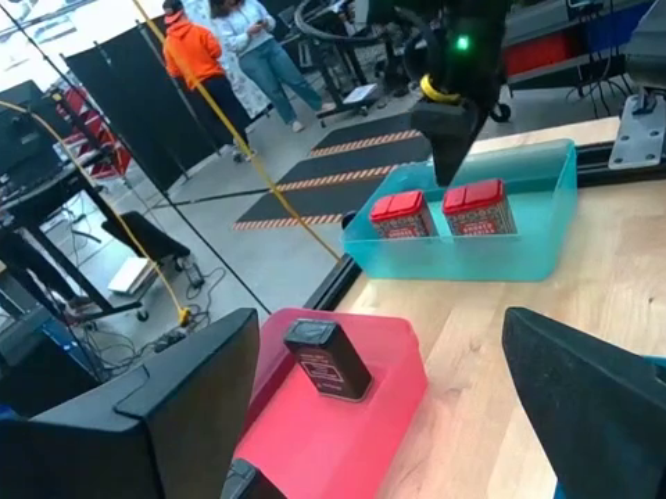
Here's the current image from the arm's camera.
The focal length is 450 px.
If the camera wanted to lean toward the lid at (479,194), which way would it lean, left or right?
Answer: Right.
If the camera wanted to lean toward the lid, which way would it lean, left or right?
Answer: Right.
